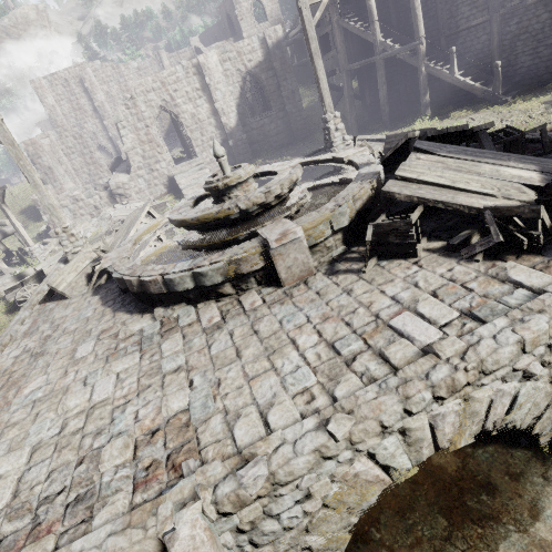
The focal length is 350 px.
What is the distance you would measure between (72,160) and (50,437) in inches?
1381

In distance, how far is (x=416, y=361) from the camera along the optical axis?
3.27m

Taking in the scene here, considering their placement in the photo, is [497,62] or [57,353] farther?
[497,62]

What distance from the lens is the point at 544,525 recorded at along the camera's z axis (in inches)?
129

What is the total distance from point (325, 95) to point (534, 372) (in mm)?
11801

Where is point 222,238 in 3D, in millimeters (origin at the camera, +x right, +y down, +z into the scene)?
(-1075, -730, 6987)

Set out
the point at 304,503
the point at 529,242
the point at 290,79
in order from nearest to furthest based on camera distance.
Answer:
the point at 304,503
the point at 529,242
the point at 290,79

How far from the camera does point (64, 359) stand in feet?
19.1

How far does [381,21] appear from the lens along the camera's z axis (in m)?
20.9

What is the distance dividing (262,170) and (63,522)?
24.5ft

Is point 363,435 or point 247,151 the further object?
point 247,151

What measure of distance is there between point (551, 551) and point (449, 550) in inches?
32.0

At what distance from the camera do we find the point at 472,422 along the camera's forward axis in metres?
3.26

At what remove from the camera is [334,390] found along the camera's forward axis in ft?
11.0

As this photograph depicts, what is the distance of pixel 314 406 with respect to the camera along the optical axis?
333 centimetres

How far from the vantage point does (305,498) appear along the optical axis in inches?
118

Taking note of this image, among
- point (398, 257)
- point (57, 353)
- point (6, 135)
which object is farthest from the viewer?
point (6, 135)

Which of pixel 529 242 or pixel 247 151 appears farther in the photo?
pixel 247 151

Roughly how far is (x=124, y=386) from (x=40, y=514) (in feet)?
5.21

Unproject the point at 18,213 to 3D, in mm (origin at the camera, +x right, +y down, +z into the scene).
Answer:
(-23682, -5731, 31772)

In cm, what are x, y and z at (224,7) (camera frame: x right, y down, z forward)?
(-688, -3540, 4700)

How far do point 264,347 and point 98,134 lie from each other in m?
45.4

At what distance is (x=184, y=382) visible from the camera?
4247 mm
